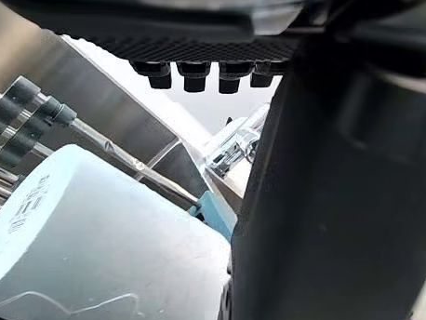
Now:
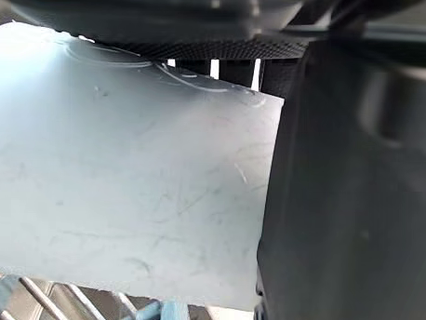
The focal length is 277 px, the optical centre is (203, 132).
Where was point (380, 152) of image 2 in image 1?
moved
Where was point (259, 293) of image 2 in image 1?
on the gripper
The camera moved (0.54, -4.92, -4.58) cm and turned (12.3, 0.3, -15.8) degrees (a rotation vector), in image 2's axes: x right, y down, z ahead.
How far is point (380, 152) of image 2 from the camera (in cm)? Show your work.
In image 1: it moved, so can't triangulate
Depth by eye ≈ 4.3 cm
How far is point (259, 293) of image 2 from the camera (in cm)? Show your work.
In image 1: it moves with the camera, so can't triangulate
Depth by eye ≈ 6.7 cm
